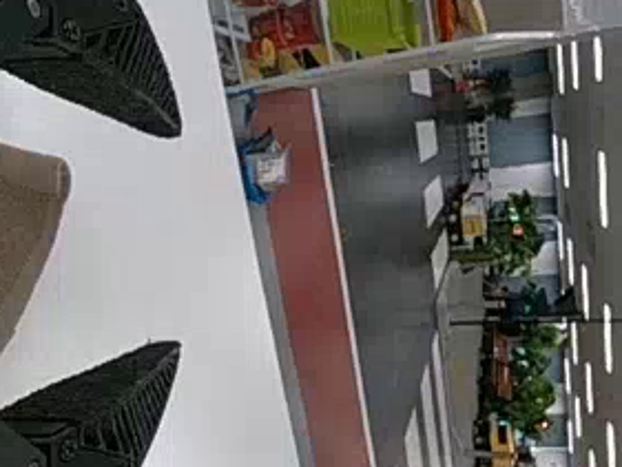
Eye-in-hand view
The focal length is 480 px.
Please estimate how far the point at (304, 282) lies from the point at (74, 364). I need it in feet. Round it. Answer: 8
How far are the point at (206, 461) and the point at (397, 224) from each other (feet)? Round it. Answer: 15
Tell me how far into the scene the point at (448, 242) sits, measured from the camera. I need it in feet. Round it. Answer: 28
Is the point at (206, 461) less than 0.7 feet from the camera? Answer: no
